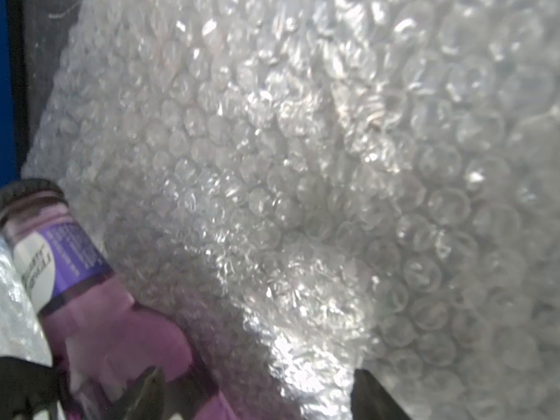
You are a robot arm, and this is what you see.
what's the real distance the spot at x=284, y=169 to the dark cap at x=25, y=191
4.1 inches.
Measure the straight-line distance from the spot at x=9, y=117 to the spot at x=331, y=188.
7.0 inches.
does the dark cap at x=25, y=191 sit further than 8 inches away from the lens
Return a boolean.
False
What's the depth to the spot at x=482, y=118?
3.1 inches.
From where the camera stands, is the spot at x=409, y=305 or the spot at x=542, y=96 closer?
The spot at x=542, y=96.
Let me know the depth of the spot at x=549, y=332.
3.2 inches.
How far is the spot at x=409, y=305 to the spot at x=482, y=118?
2.1 inches.
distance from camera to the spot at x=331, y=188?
3.8 inches.
